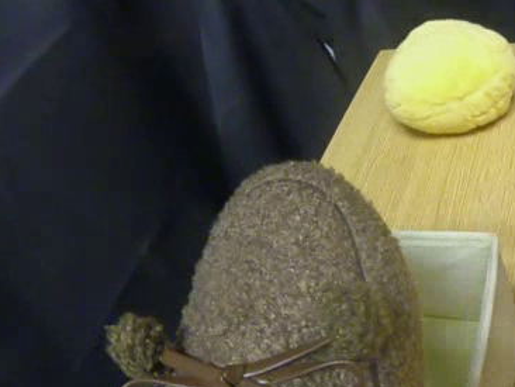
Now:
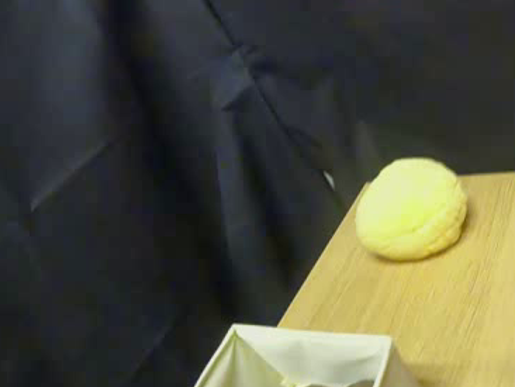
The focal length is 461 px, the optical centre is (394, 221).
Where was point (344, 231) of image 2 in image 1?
[361, 104]
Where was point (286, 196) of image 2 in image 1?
[281, 71]
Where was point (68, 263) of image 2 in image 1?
[33, 172]
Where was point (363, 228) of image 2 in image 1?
[396, 96]
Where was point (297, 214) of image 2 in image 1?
[295, 91]
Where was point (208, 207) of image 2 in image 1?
[192, 93]
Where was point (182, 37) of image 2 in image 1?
out of view
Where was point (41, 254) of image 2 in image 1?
[1, 165]
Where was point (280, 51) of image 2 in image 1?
out of view
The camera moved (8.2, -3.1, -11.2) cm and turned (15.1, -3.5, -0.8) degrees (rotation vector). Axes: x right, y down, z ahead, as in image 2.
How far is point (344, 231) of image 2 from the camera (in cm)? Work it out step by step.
In image 1: (361, 104)
Lens distortion: too large to triangulate
Depth ≈ 78.8 cm
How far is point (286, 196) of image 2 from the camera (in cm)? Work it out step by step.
In image 1: (281, 71)
Lens distortion: too large to triangulate
Depth ≈ 108.1 cm
